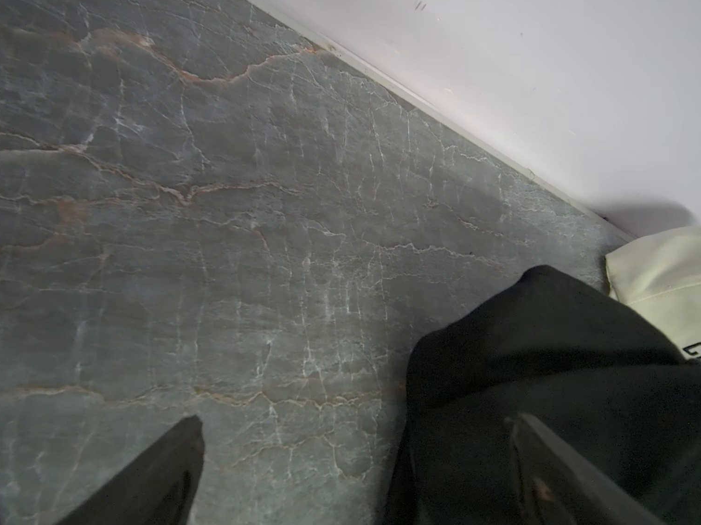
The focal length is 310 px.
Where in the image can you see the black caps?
(576, 369)

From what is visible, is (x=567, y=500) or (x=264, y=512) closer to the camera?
(x=567, y=500)

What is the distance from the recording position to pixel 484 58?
23.2 centimetres

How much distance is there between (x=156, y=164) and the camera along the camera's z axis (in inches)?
6.11

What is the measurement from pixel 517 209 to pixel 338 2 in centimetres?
20.9

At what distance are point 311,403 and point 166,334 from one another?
0.079 metres

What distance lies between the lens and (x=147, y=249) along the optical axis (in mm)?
148

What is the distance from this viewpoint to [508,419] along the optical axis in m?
0.140

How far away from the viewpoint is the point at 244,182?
0.173m

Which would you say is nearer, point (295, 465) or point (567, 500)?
point (567, 500)

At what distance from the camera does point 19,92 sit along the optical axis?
0.447 feet

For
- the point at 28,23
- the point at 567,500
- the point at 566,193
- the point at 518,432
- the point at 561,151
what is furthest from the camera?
the point at 566,193

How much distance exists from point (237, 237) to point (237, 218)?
0.010 metres

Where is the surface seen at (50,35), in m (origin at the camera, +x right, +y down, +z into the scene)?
(-0.141, -0.100, 0.145)

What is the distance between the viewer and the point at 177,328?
5.80 inches

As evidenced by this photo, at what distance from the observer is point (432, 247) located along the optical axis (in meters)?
0.225

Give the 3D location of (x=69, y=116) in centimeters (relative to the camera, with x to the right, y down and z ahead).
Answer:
(-13.0, -6.3, 14.3)

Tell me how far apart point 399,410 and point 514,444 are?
4.40 inches
